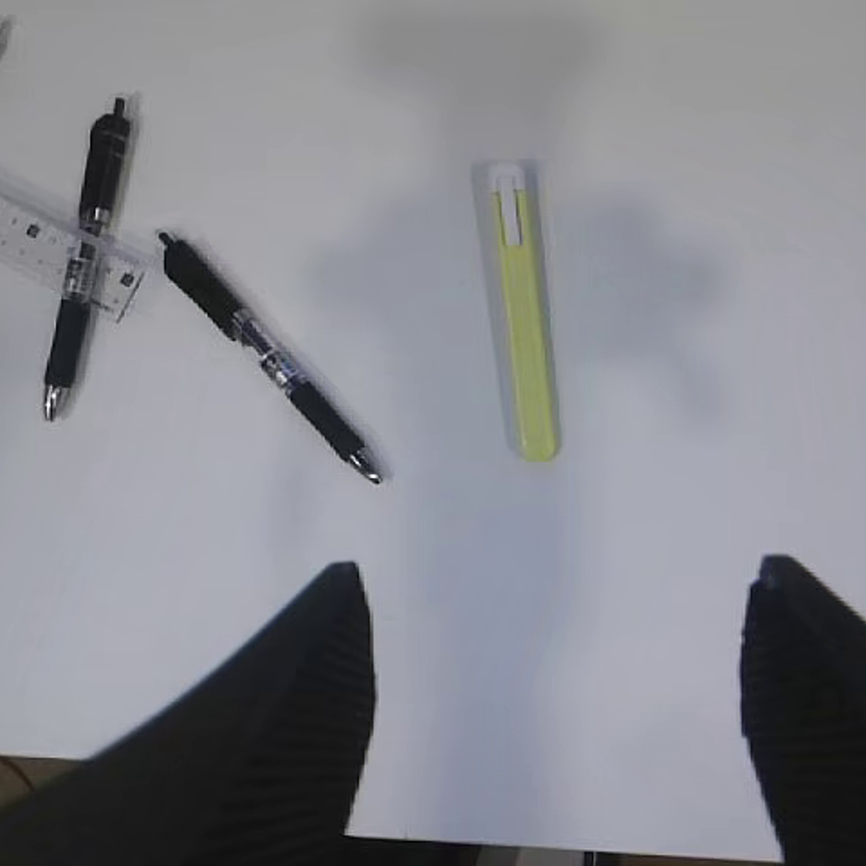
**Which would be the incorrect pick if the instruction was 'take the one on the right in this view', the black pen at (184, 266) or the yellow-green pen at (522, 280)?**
the black pen

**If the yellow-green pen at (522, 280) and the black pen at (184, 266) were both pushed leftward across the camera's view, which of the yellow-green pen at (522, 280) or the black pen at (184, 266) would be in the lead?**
the black pen

